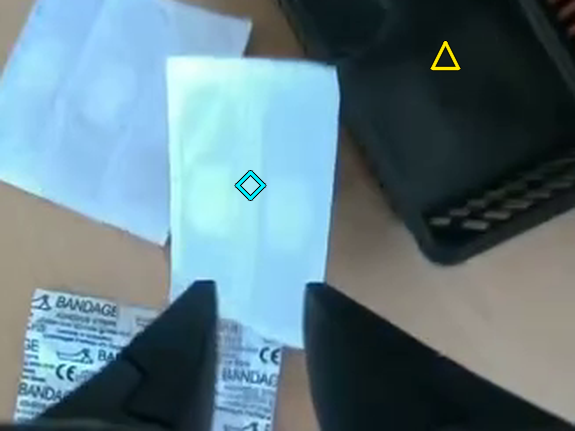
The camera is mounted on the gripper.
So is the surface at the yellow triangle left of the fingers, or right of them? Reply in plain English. Confirmed: right.
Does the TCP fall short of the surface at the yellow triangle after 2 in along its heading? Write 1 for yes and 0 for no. 1
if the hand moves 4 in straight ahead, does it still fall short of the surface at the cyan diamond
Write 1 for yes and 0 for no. 0
